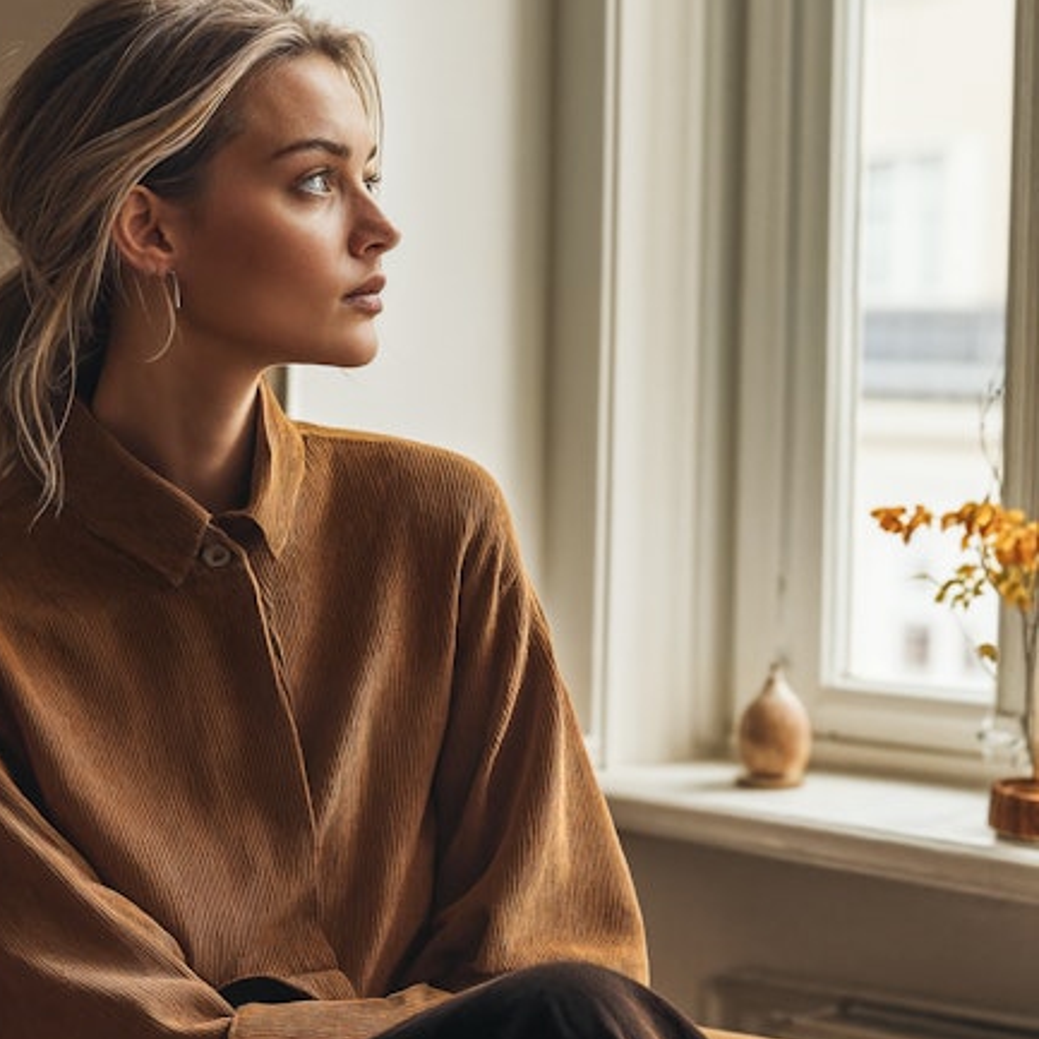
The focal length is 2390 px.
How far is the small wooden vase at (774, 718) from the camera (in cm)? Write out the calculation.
Edge pixels: (775, 662), (775, 789)
Actual span ≈ 12.2 cm
Span in pixels = 789 − 662 = 127 px
Depth = focal length × actual span ÷ span in pixels = 2390 × 12.2 ÷ 127 = 229.6 cm
